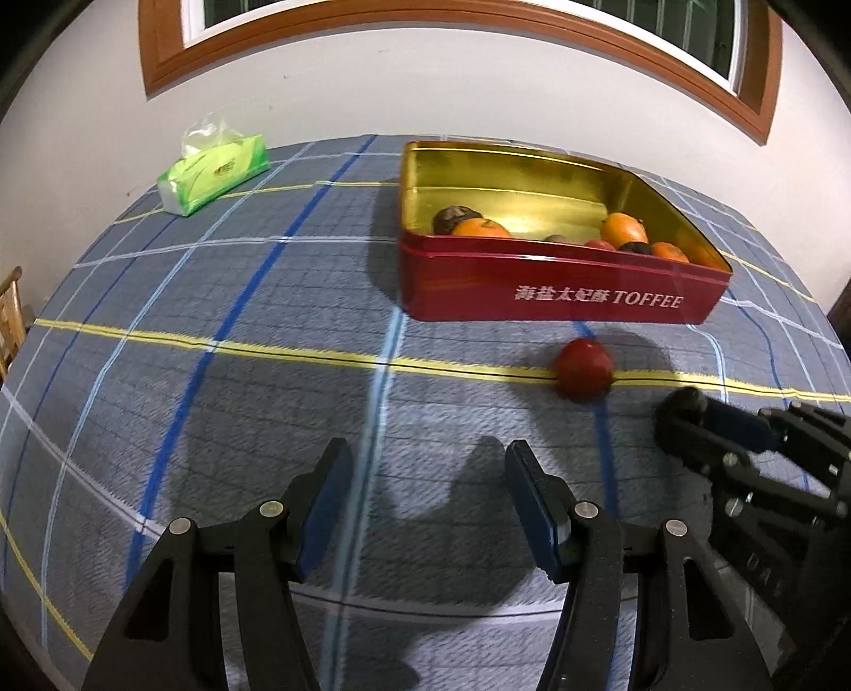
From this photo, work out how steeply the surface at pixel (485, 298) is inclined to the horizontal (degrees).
88 deg.
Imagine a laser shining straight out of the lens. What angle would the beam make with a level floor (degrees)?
50 deg.
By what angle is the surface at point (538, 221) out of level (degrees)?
1 deg.
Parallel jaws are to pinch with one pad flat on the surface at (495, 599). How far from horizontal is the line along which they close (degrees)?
90 deg.
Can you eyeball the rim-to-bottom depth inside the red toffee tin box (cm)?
4.8 centimetres.
